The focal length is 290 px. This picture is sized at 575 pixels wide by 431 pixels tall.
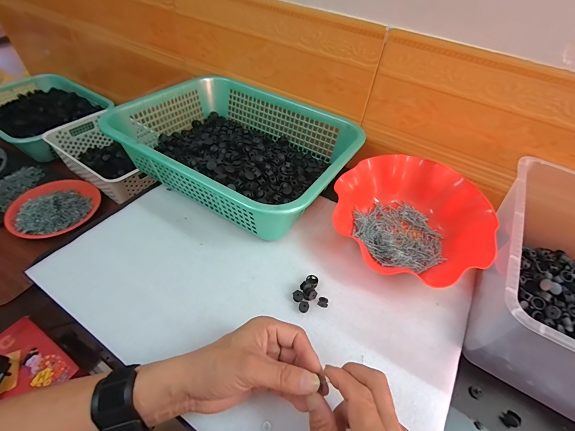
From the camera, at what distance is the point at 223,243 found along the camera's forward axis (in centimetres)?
44.5

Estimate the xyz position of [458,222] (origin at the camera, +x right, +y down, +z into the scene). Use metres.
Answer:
(0.268, 0.012, 0.454)

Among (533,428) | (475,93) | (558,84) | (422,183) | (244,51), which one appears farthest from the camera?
(244,51)

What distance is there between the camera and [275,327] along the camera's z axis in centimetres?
29.4

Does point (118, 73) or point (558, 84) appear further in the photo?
point (118, 73)

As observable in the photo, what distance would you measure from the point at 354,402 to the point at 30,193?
35.53 inches

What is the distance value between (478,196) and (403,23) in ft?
1.093

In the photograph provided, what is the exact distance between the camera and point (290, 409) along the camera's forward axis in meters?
0.298

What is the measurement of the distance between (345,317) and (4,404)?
1.157ft

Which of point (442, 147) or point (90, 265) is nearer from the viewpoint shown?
point (90, 265)

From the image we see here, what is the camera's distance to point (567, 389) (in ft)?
0.962

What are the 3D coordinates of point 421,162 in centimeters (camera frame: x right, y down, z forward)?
(22.4, -8.9, 48.2)

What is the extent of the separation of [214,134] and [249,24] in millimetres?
218

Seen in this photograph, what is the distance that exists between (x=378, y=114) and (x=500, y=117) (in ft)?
0.596

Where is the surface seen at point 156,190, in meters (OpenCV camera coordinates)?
(-0.228, -0.044, 0.505)

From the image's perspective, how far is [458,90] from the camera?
43.3cm

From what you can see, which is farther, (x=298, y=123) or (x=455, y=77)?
(x=298, y=123)

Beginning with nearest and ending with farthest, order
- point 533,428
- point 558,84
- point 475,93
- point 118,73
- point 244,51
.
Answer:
point 533,428 < point 558,84 < point 475,93 < point 244,51 < point 118,73

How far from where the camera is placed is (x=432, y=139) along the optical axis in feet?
1.627

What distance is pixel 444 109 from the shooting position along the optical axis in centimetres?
46.0

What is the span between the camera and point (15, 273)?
61.0 centimetres

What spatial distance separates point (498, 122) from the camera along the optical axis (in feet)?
1.409

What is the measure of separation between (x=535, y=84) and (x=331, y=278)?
0.374 m
